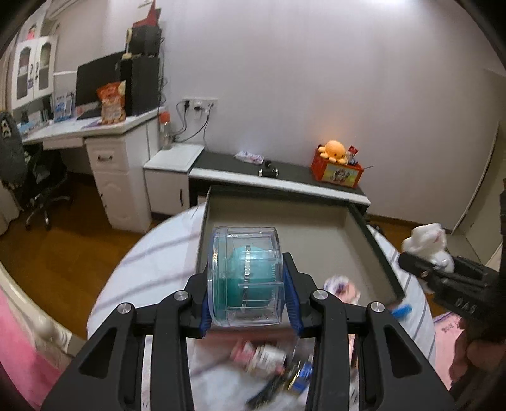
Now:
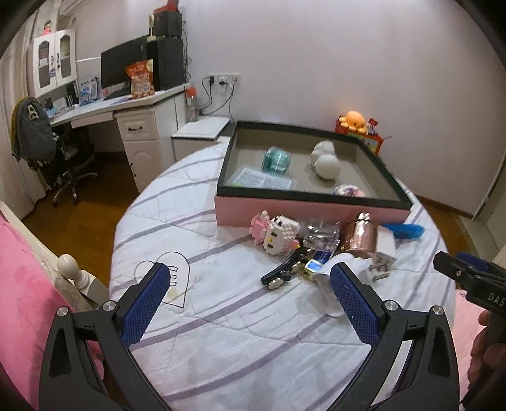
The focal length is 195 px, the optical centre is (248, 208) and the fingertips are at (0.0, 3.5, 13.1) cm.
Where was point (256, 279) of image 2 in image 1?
[241, 401]
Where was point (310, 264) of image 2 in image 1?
[294, 383]
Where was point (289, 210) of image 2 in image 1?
[271, 335]
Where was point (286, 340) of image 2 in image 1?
out of view
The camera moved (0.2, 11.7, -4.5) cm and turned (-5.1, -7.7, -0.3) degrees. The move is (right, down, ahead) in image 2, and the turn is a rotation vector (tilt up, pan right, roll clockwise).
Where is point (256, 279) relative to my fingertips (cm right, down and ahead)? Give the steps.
Match in image 1: (241, 401)
Lens distortion: too large to triangulate
Depth ≈ 19.1 cm
Right of the camera ≈ 0.8 cm
Down from the camera ≈ 7.3 cm
From the fingertips = (right, down, depth) − fingertips = (0.8, 7.3, 19.1) − (0.0, 3.5, 13.1) = (0.8, 3.8, 6.0) cm
Would the fingertips close on that exact spot? no
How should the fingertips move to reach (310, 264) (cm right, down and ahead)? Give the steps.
Match in image 1: (294, 383)
Lens distortion: too large to triangulate
Depth ≈ 19.6 cm
Right of the camera ≈ 6.7 cm
Down from the camera ≈ 6.0 cm
From the fingertips = (right, down, depth) − fingertips = (6.7, 6.0, 19.6) − (0.0, 3.5, 13.1) = (6.7, 2.5, 6.5) cm
Would the fingertips close on that exact spot? no
